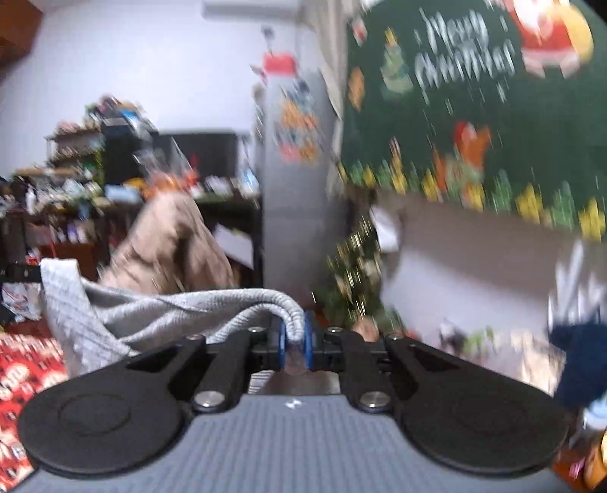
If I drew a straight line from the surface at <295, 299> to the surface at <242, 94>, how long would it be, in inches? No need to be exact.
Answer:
Approximately 60 in
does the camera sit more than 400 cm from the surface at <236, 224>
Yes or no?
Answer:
No
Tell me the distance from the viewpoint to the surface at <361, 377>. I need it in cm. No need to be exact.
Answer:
Approximately 6 cm
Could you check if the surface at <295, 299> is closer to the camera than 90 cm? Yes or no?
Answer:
No
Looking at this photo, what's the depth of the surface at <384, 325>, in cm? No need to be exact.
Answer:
Approximately 120 cm
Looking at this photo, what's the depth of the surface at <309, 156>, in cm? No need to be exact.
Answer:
Approximately 151 cm
